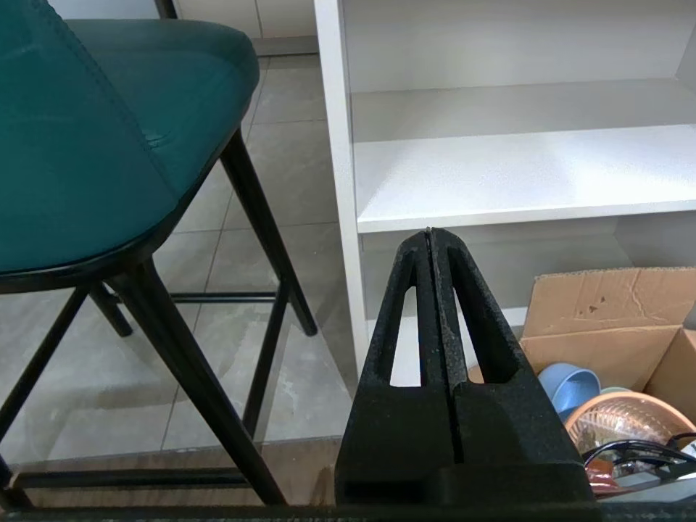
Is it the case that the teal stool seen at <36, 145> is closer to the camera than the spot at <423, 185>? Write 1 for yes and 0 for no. 1
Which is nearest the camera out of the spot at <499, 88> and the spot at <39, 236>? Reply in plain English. I'd say the spot at <39, 236>.
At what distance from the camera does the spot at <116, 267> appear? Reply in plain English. 397 mm, roughly.
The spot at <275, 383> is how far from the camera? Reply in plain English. Roughly 926 mm.
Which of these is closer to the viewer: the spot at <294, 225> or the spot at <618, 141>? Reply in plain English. Pretty sure it's the spot at <618, 141>.
